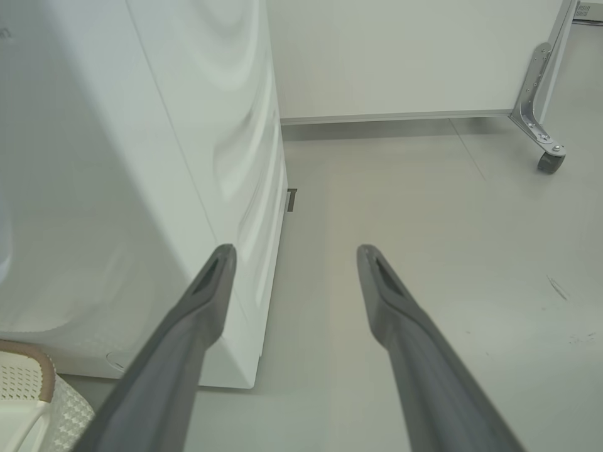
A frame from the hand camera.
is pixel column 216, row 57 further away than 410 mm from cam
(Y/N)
N.
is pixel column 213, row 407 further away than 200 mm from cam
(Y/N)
Y.
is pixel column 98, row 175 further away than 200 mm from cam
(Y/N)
N.
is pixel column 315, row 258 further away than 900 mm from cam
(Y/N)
N.
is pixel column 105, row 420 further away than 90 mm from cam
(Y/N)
N.
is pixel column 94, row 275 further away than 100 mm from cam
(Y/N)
Y.
